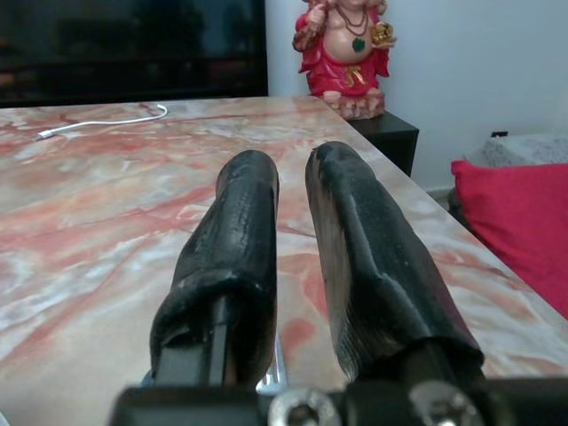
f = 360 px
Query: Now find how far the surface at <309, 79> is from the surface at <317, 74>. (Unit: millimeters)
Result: about 35 mm
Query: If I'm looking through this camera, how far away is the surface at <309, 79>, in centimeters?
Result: about 119.7 cm
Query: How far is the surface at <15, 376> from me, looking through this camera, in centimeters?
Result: about 20.5 cm
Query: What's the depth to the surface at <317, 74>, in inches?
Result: about 46.2 in
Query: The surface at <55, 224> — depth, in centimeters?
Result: about 34.7 cm
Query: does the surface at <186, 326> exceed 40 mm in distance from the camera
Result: yes
